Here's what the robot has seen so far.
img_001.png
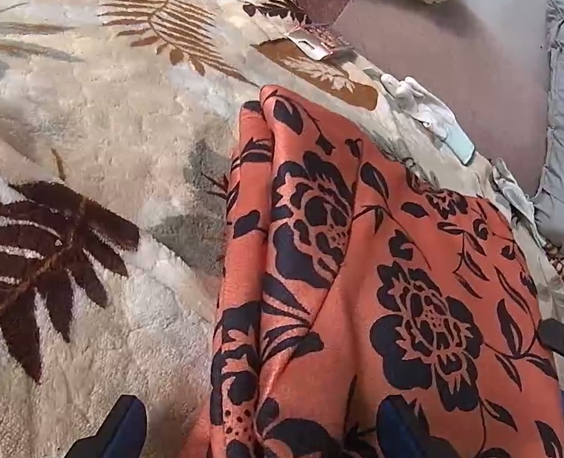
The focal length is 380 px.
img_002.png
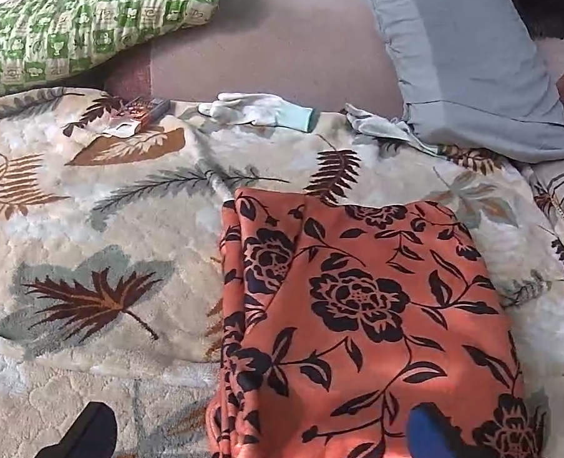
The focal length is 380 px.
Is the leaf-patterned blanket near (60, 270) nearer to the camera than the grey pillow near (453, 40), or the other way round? the leaf-patterned blanket
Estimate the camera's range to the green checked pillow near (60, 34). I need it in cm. 48.0cm
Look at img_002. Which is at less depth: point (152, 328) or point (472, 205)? point (152, 328)
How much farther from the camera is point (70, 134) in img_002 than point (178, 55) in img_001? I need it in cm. 22.5cm
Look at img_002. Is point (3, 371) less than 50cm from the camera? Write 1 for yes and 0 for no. 1
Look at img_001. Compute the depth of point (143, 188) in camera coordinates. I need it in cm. 18.2cm
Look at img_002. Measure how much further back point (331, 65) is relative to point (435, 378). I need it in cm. 41.2cm
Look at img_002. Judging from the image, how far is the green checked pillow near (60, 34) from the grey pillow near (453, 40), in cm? 63.1cm
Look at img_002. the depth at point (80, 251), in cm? 33.6cm
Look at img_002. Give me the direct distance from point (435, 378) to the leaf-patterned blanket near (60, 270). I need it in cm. 32.7cm
